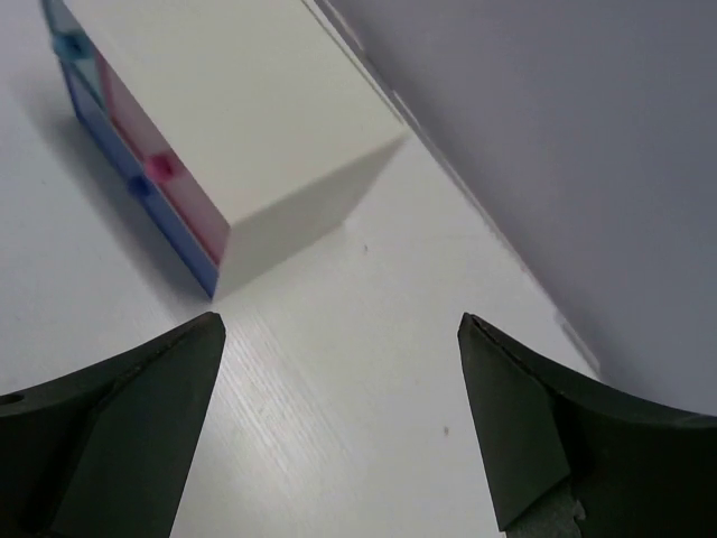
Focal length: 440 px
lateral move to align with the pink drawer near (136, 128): left by 14.9 cm
